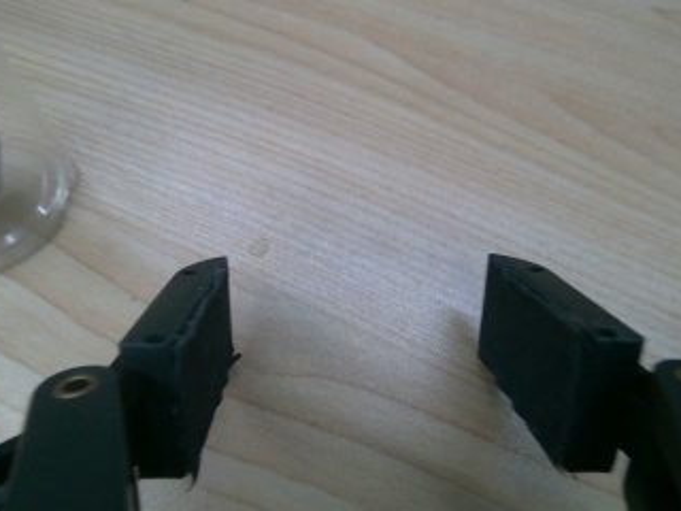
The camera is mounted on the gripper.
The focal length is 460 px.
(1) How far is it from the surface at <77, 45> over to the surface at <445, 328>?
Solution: Looks like 150 mm.
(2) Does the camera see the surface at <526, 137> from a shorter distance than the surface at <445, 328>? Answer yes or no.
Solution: no
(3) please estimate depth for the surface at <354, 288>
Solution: Estimated at 116 mm.
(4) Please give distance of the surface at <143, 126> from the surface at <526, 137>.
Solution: Just about 115 mm.
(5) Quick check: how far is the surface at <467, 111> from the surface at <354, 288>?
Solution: It comes to 69 mm.
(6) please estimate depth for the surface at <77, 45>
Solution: Approximately 152 mm.
